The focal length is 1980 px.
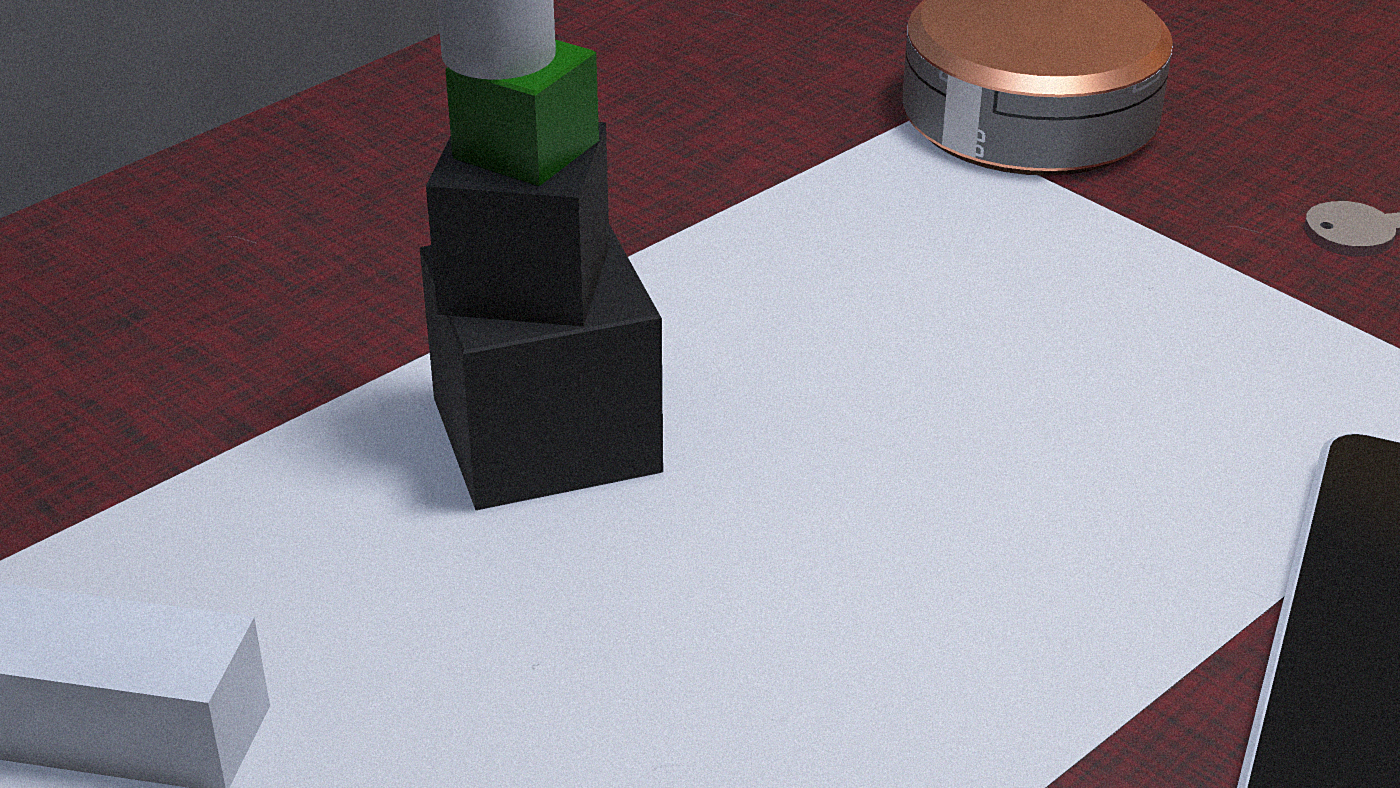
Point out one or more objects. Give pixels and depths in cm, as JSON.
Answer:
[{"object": "cube", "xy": [526, 117], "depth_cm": 44.7}]

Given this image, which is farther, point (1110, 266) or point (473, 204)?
point (1110, 266)

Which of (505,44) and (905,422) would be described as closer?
(505,44)

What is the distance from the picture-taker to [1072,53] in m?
0.62

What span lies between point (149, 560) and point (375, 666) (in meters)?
0.07

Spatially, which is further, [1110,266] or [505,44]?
[1110,266]

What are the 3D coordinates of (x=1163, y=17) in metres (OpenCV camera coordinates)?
(0.169, -0.137, 0.723)

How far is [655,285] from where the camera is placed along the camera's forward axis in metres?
0.58

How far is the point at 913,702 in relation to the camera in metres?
0.44

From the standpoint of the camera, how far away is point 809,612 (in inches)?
18.37

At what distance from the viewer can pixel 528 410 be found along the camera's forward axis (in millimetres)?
482

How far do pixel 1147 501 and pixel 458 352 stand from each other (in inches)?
6.95

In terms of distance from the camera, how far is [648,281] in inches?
22.84

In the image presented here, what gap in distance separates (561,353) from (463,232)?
3.8cm

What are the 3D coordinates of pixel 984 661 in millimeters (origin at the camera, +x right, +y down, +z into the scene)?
(65, 61, 454)

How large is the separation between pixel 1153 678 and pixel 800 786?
88 mm

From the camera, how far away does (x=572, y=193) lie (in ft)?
1.49

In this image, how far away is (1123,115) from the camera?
620 mm
